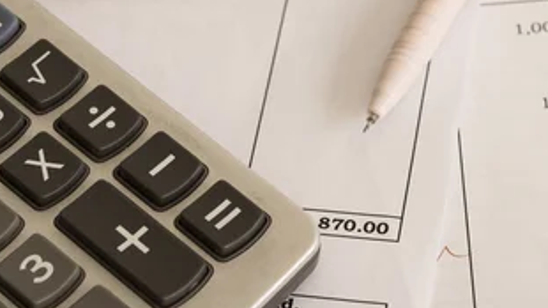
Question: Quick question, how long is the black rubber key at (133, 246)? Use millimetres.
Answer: 26 mm.

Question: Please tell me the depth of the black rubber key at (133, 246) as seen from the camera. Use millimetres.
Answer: 339 mm.

